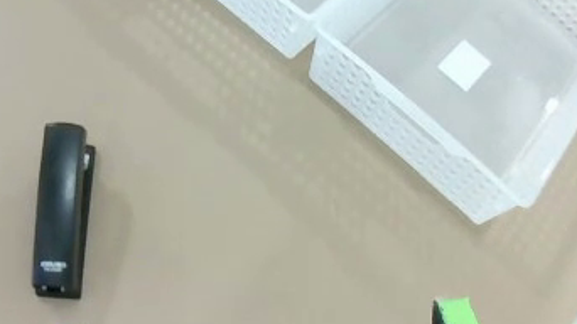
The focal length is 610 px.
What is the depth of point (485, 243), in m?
0.470
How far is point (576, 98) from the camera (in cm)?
49.5
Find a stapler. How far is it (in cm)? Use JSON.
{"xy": [64, 210], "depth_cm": 39.8}
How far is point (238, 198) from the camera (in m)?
0.466
